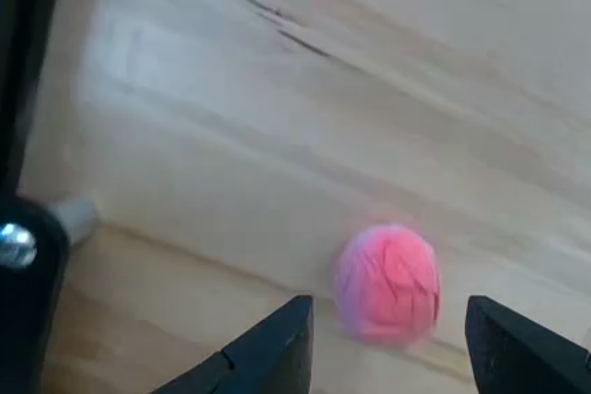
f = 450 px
Question: Set the gripper width for the pink ball: how wide is it?
Answer: 1.0 inches.

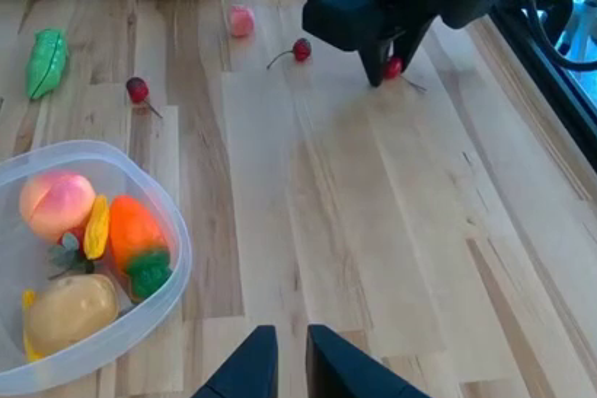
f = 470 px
Question: Set the gripper width for the tan ball: how wide is it?
Answer: 1.6 inches.

